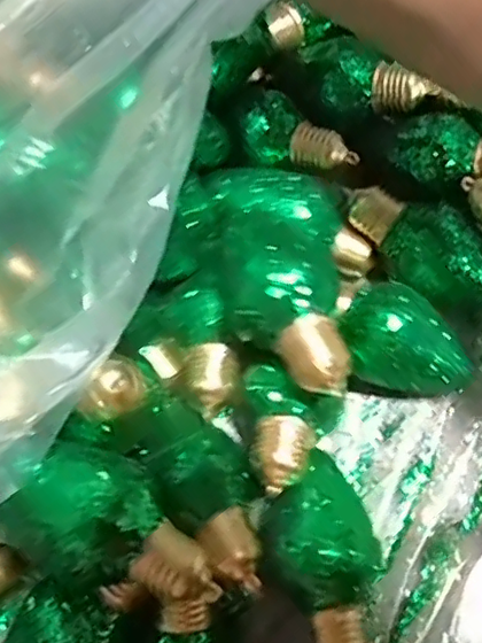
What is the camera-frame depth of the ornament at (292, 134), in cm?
35.8
